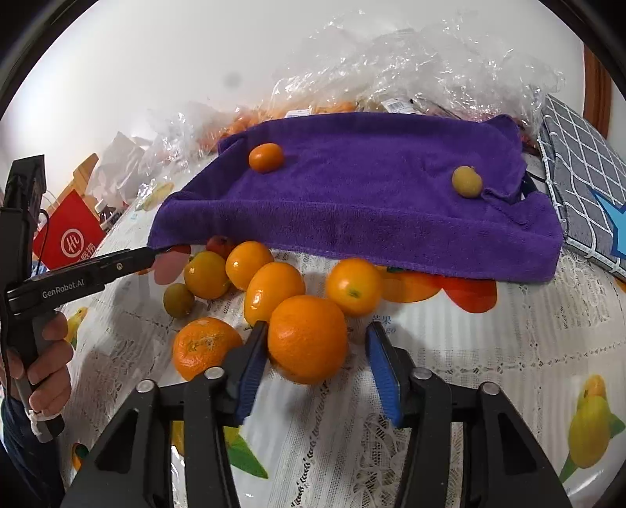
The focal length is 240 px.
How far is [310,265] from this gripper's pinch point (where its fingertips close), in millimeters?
52

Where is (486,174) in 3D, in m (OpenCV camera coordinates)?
(0.170, -0.092, 0.186)

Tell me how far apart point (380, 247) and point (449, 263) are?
0.044 metres

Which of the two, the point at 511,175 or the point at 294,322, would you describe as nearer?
the point at 294,322

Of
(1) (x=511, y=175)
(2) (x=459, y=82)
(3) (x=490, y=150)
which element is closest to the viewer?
(1) (x=511, y=175)

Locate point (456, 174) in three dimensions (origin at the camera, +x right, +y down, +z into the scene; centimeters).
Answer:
(11.6, -7.6, 16.8)

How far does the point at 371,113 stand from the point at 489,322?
10.78 inches

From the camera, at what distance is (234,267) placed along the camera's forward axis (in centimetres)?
14.4

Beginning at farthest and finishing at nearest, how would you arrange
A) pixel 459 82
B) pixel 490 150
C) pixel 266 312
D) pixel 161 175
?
pixel 161 175 → pixel 459 82 → pixel 490 150 → pixel 266 312

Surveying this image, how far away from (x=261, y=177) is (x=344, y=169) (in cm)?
9.6

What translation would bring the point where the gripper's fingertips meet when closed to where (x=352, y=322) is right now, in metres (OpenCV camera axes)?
(0.019, -0.004, 0.004)

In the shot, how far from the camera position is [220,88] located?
1.299ft

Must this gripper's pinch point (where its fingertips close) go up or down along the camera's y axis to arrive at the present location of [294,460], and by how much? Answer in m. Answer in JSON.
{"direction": "down", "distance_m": 0.059}

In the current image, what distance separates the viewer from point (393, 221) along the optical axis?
0.425ft

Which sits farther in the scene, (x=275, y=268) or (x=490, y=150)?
(x=490, y=150)

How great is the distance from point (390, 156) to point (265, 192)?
140mm

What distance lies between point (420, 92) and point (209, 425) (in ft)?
1.298

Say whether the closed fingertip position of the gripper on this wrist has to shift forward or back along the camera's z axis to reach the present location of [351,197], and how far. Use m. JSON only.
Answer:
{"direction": "forward", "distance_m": 0.070}

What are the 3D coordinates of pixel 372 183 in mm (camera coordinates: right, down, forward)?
(50, -76, 208)

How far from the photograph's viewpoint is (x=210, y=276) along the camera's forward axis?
14.8 cm

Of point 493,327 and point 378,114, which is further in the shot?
point 378,114

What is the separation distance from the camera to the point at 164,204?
0.681 feet

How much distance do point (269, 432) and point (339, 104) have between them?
40.1 cm

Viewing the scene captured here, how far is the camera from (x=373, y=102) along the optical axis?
0.286 m

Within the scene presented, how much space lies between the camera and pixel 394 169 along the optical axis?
0.707 feet

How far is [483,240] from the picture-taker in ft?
0.364

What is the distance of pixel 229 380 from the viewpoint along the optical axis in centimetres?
6.8
